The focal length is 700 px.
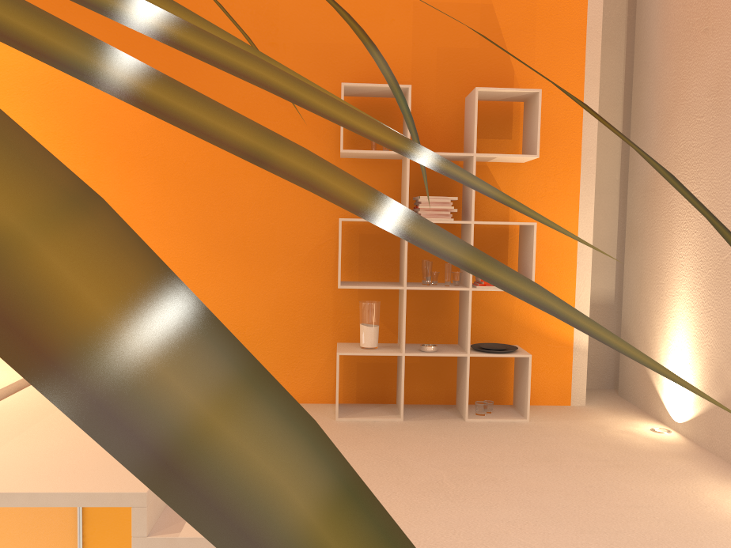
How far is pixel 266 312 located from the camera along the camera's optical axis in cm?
456

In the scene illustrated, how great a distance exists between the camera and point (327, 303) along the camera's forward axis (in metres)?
4.57

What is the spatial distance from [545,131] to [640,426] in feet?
6.37

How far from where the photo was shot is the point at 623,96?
16.5ft

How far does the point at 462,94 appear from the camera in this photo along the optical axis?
4.50 m

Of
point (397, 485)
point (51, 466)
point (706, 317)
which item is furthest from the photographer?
point (706, 317)

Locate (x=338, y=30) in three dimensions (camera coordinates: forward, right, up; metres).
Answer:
(4.45, -0.17, 1.54)

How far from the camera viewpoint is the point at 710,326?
3752 millimetres

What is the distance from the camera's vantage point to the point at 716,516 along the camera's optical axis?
2885mm

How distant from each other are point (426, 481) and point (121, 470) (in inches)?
55.0

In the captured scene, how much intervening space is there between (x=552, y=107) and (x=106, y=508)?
3.91 metres

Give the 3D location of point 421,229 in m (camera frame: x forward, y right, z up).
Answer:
(0.23, 0.02, 0.01)

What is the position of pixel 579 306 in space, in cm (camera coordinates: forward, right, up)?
(463, 142, -22)

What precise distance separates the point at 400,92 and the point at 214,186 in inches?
164

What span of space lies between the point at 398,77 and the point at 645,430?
264cm

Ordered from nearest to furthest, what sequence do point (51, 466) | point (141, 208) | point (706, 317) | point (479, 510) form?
1. point (51, 466)
2. point (479, 510)
3. point (706, 317)
4. point (141, 208)

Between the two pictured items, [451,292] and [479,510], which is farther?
[451,292]

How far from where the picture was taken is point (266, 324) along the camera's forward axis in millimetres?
4564

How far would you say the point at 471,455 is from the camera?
3625mm

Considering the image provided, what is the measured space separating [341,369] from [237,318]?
75cm

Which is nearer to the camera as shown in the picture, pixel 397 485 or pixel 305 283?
pixel 397 485

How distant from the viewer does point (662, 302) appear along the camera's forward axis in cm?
432
